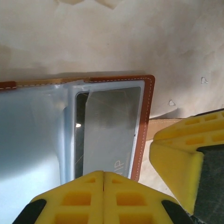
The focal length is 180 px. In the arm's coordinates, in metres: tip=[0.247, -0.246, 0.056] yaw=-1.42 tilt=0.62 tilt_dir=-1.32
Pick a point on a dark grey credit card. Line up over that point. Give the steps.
Dark grey credit card: at (108, 126)
Going straight down, the gripper lands at: (75, 152)
Gap right in the picture ≈ 0.026 m
Gap up in the picture ≈ 0.011 m
Picture right, in the arm's axes = (cos(yaw), sin(yaw)) = (cos(-1.42), sin(-1.42)) = (0.150, -0.989)
Picture up, in the arm's axes = (-sin(yaw), cos(yaw)) = (0.989, 0.150)
Move = gap right × picture right + gap up × picture up = 0.026 × (0.150, -0.989) + 0.011 × (0.989, 0.150) = (0.015, -0.024) m
New position = tip + move = (0.247, -0.246) + (0.015, -0.024) = (0.262, -0.270) m
Distance to move = √(0.015² + (-0.024)²) = 0.028 m
Lined up already (within 0.02 m)? 0.028 ≥ 0.02, so no
